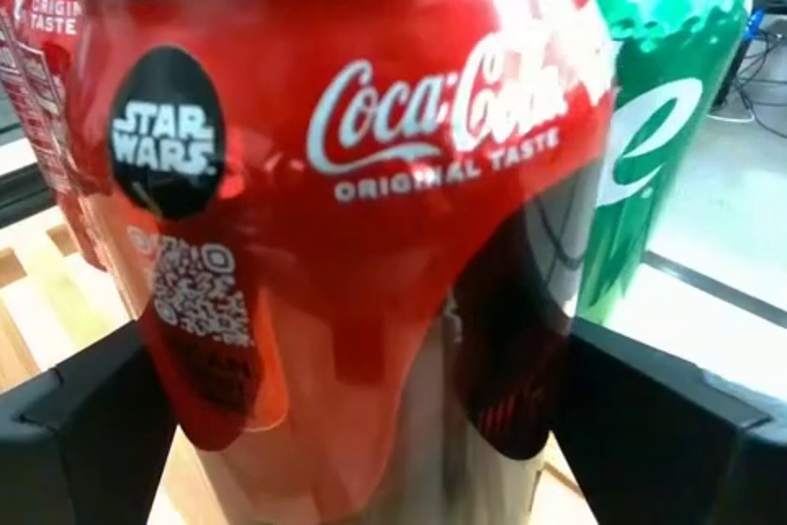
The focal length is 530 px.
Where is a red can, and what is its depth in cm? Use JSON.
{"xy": [339, 102], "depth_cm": 4.9}
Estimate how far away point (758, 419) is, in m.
0.061
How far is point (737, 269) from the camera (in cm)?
158.6
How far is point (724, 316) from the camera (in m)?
1.447
